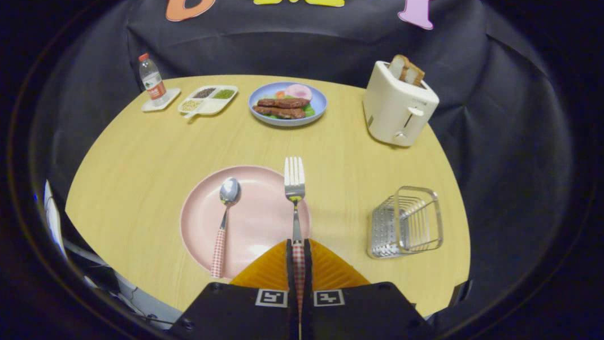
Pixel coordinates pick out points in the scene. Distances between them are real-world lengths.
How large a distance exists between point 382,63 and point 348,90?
19.4 centimetres

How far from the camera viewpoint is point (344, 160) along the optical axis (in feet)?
1.182

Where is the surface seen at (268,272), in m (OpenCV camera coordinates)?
(-0.020, 0.068, 0.087)

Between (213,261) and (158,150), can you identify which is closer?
(213,261)

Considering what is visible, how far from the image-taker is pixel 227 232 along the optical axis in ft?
0.791

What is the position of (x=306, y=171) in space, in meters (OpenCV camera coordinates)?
(0.008, 0.003, 0.335)

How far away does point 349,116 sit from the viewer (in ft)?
1.502

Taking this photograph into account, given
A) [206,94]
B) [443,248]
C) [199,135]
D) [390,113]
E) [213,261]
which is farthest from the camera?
[206,94]

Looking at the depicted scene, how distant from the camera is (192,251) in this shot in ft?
0.653

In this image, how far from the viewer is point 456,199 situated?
1.000 feet

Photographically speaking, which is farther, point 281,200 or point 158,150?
point 158,150

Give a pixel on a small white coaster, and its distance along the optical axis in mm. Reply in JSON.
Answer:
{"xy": [161, 100], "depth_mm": 401}

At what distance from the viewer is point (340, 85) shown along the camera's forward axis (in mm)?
566

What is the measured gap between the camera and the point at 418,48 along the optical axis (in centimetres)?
44.2

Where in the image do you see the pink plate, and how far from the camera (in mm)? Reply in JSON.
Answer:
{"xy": [254, 232], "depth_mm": 247}

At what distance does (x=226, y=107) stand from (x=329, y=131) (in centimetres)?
28.7

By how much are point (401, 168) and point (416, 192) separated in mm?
73

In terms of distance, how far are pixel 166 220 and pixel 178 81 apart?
0.668 meters

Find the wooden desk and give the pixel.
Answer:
(135, 170)

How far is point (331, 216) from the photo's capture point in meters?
0.279
